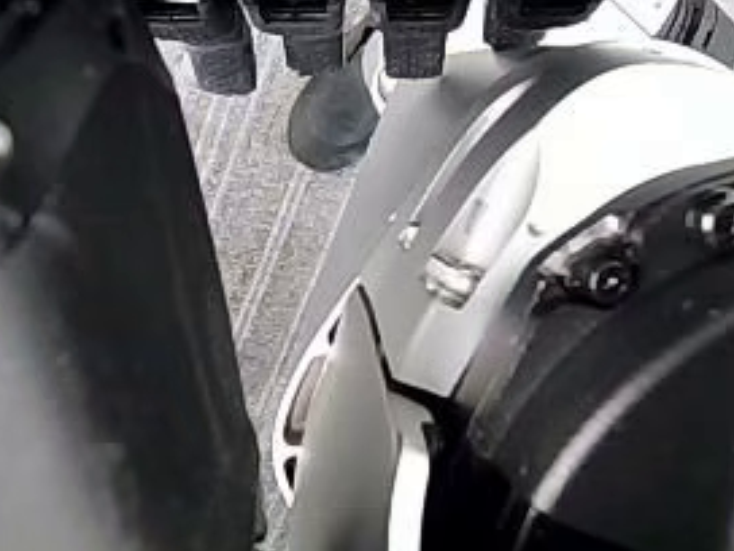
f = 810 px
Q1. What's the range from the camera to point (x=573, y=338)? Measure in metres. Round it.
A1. 0.13 m

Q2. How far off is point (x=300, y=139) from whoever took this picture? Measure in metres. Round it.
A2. 0.64 m

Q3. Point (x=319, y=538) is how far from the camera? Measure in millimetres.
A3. 101 mm

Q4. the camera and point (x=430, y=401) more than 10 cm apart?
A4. Yes

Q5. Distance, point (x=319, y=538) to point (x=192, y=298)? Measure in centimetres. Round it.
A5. 5 cm

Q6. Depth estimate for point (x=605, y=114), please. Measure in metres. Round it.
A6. 0.16 m

